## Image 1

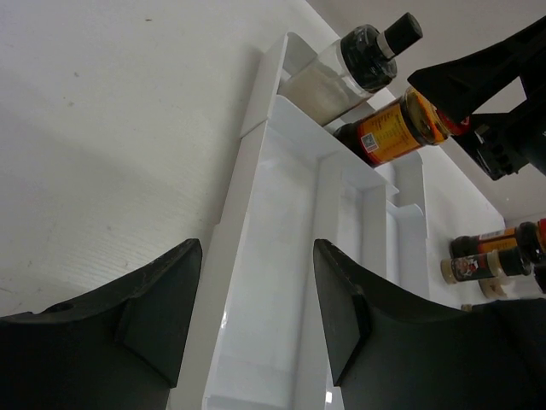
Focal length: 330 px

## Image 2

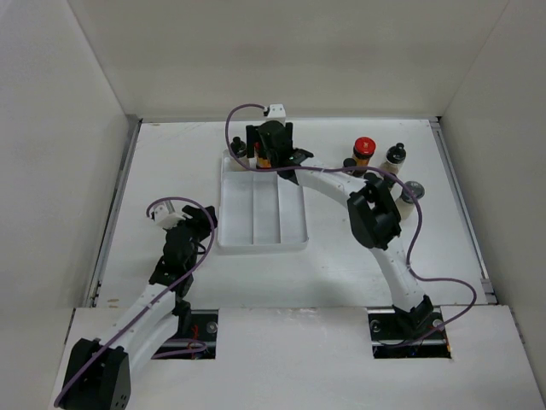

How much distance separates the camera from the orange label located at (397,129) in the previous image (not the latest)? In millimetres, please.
335 mm

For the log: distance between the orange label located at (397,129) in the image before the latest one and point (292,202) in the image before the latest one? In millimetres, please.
131 mm

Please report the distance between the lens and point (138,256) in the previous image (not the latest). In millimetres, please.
219 mm

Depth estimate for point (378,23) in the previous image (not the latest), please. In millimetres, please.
505 mm

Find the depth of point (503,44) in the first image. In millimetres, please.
248 mm

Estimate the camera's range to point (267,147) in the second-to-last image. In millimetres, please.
323 mm

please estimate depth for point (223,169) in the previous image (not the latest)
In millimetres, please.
286 mm

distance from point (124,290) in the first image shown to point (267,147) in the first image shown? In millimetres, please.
253 mm

